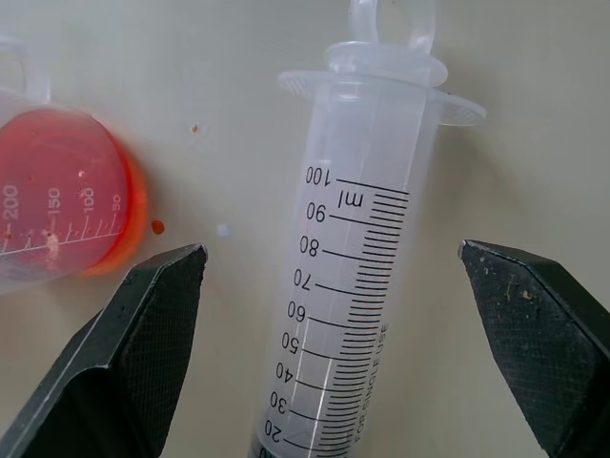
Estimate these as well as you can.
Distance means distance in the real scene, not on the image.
pixel column 529, row 271–pixel column 345, row 266 distance: 48 mm
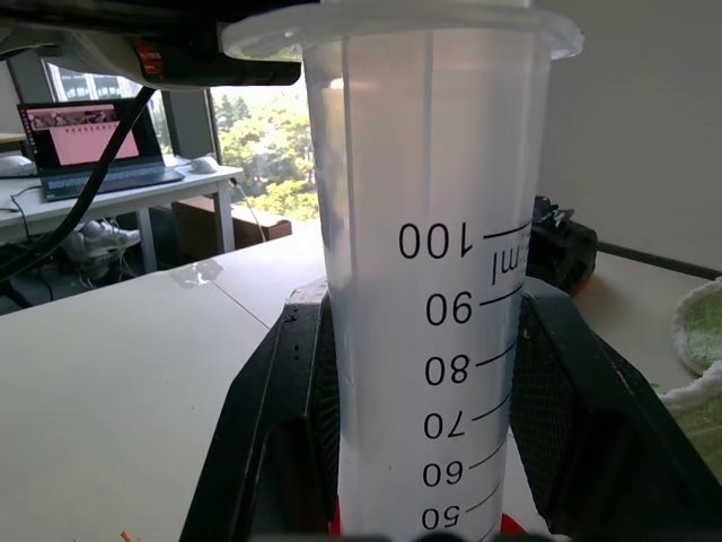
pixel column 244, row 393–the syringe barrel at column 429, row 282 distance: 32 mm
